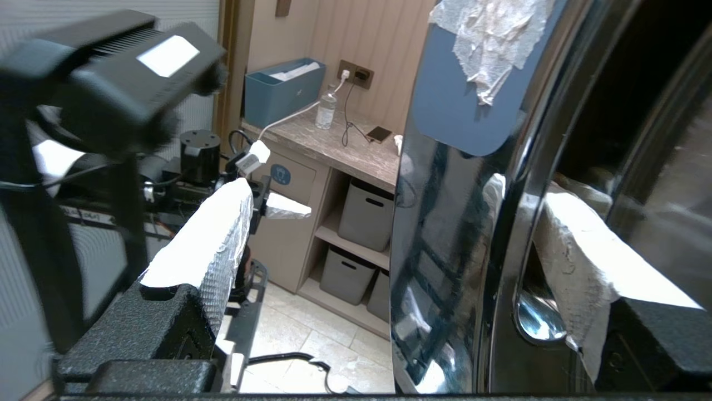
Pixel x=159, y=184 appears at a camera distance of 521 millimeters.
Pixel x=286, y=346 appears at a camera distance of 1639 millimeters.
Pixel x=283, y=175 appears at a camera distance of 1517 millimeters.
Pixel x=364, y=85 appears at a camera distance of 1691 millimeters.
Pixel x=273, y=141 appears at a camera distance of 1411 millimeters.
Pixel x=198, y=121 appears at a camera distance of 1310 millimeters.
